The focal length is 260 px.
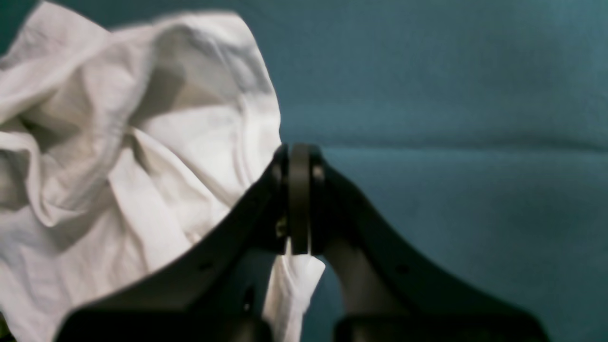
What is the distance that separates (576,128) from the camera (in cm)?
15.2

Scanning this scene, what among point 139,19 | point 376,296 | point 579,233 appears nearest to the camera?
point 376,296

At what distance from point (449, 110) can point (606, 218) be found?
104 millimetres

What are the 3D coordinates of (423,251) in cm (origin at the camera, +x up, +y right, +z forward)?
(-4.8, 7.0, 15.3)

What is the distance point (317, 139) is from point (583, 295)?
17.3 centimetres

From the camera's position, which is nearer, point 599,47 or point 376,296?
point 376,296

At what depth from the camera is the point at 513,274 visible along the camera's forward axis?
0.146 meters

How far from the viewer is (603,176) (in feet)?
0.480

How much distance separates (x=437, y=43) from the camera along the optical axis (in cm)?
17.1

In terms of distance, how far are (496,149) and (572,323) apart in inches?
4.01

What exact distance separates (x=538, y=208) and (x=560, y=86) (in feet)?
0.251

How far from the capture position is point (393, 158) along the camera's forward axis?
16.5cm

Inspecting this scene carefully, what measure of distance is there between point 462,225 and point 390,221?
0.137 ft

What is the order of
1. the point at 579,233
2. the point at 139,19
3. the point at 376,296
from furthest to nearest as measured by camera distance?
the point at 139,19 → the point at 579,233 → the point at 376,296

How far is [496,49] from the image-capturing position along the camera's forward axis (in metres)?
0.166

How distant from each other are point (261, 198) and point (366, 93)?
121 mm

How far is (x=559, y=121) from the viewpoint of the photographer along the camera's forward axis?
154 millimetres

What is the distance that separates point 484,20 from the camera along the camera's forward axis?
0.170 m

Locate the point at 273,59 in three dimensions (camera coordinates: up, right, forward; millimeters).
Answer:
(80, -22, 187)

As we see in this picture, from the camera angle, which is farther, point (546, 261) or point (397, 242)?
point (546, 261)

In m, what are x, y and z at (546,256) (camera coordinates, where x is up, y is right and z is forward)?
(-0.048, 0.136, 0.145)

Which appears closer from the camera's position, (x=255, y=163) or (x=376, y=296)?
(x=376, y=296)

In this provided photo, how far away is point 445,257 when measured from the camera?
0.152 m
